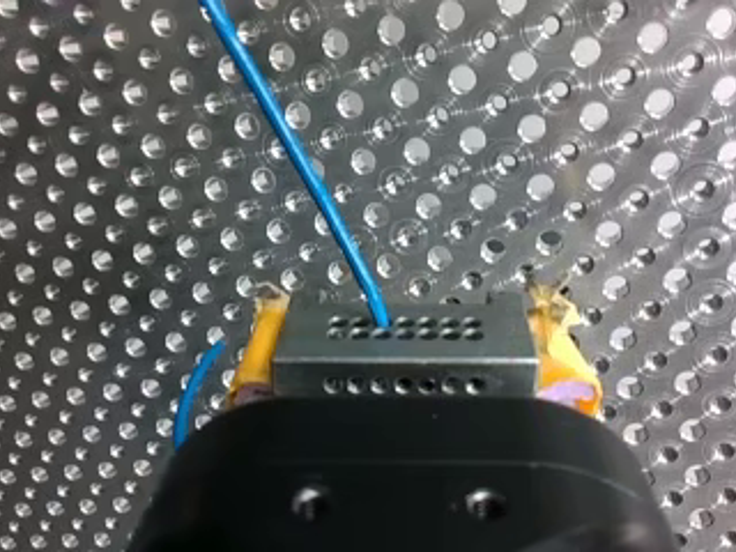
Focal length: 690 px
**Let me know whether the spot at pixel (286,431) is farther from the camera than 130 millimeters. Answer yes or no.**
no

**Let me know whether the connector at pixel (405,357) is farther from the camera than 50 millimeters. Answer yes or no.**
yes

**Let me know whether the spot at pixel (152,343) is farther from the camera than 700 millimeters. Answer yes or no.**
no

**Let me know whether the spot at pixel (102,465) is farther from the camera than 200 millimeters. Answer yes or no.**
yes

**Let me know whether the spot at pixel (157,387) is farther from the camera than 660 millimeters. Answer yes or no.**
no

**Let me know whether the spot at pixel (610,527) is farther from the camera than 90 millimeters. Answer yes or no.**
no

